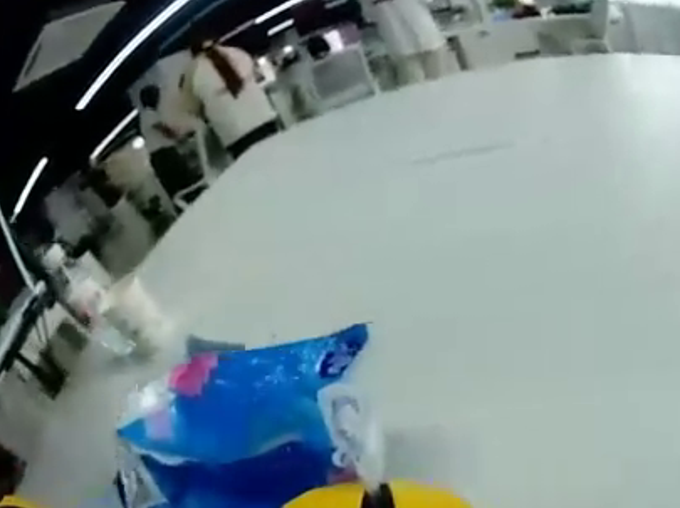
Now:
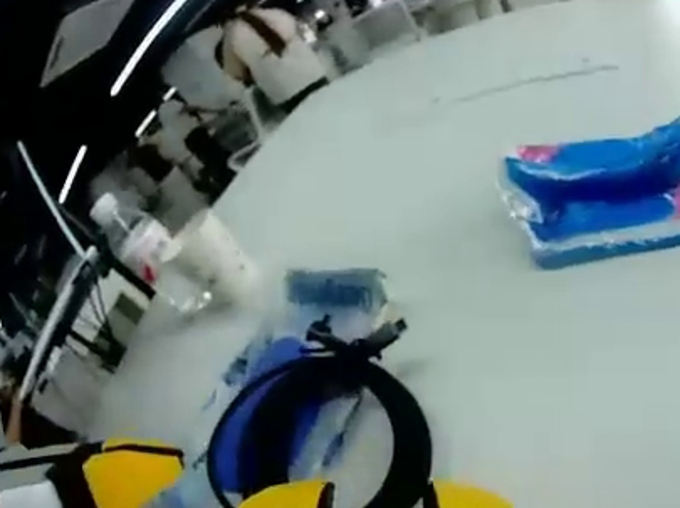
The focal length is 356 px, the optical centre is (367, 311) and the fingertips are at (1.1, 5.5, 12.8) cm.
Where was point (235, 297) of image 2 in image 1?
[157, 347]
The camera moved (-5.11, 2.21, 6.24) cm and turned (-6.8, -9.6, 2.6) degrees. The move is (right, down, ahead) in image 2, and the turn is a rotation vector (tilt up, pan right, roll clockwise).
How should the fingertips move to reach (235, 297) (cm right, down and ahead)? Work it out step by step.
In image 1: (157, 347)
Lens distortion: too large to triangulate
Depth ≈ 33.7 cm
Right of the camera ≈ -13.1 cm
Down from the camera ≈ -1.4 cm
Offset = (right, down, depth) − fingertips = (-13.1, -1.4, 33.7) − (1.1, 5.5, 12.8) = (-14.2, -6.9, 20.9) cm
Between the fingers? no
